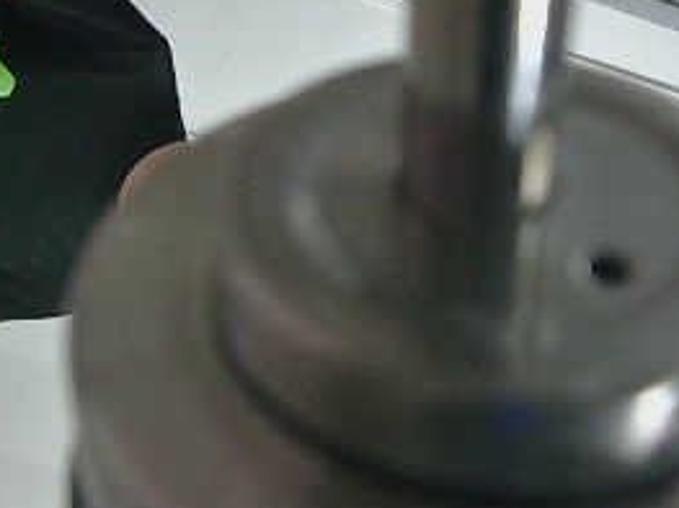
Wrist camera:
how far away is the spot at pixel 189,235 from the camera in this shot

142 mm

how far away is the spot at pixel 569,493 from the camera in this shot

119 mm

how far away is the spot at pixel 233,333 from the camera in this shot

129 mm

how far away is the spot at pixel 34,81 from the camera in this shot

1575 mm

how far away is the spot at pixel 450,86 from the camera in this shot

126 mm

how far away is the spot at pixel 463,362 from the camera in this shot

117 mm

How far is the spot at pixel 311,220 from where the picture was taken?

133 mm

